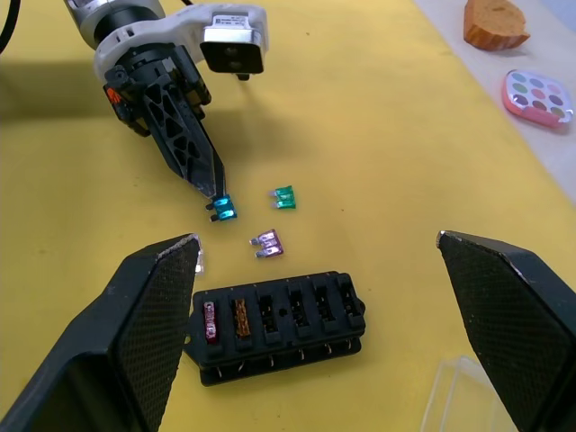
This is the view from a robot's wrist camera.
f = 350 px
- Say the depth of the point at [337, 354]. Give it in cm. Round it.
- 20 centimetres
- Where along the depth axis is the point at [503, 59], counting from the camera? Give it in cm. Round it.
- 46 centimetres
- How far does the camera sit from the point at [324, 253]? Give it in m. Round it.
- 0.25 metres
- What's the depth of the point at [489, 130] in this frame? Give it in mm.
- 354 millimetres
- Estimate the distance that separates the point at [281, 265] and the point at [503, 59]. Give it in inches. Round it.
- 17 inches
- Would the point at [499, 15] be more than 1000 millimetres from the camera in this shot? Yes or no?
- no
